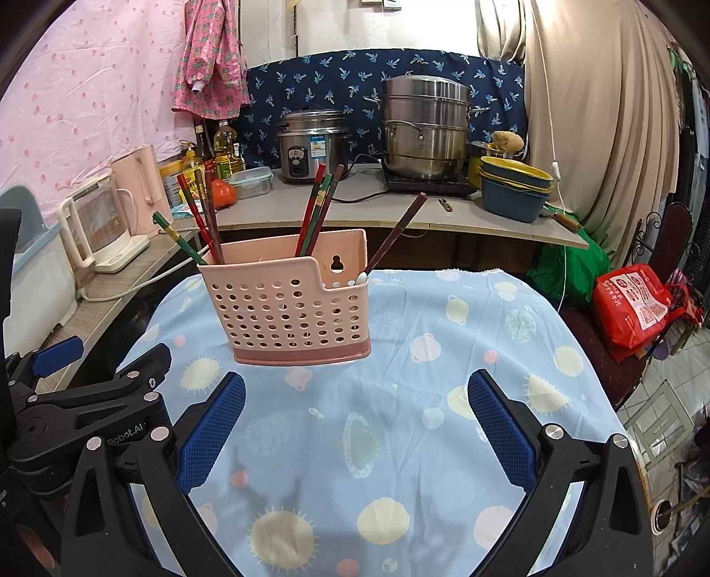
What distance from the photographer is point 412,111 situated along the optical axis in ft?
2.041

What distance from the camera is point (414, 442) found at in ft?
0.814

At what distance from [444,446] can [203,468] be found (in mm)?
241

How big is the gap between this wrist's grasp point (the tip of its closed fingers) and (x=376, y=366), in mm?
206

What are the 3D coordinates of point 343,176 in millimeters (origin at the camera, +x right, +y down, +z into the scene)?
(-48, -433, 908)

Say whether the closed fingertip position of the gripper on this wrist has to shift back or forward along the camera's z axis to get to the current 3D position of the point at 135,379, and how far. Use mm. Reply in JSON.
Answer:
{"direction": "back", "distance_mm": 38}

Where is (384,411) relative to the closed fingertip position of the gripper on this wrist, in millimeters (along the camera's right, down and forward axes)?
(29, 84, 147)

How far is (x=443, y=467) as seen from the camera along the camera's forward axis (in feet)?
0.730

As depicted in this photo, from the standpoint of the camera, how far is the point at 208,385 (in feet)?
0.998

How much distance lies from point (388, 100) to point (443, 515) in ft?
2.970

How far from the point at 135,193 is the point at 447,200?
0.855m

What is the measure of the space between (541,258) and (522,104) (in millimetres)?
634

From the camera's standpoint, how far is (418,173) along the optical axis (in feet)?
2.442

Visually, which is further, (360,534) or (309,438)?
(309,438)

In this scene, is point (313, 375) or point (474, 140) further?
point (474, 140)

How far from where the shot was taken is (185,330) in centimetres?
37.7

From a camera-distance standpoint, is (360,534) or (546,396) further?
(546,396)

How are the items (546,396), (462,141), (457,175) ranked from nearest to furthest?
(546,396) < (462,141) < (457,175)

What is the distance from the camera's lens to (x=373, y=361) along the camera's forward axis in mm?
336

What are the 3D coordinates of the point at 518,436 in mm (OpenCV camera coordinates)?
(48, 41, 64)

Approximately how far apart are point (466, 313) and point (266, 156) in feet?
3.794

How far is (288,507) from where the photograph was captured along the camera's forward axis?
0.196 metres

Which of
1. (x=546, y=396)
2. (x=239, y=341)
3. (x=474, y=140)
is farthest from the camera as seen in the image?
(x=474, y=140)

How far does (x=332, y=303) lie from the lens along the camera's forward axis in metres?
0.292

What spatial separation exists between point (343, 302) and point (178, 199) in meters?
0.836

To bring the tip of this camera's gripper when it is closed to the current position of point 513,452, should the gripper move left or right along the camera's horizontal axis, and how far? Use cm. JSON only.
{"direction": "right", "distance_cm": 4.7}

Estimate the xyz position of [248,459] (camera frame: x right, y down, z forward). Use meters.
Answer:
(-0.113, 0.167, 0.235)
